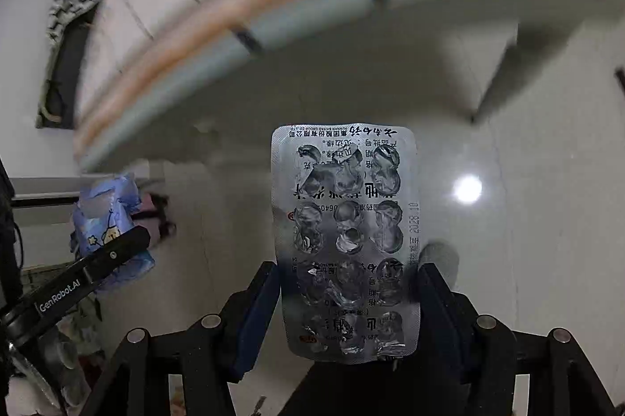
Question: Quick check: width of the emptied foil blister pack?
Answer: From the image, the width of the emptied foil blister pack is estimated at 64 mm.

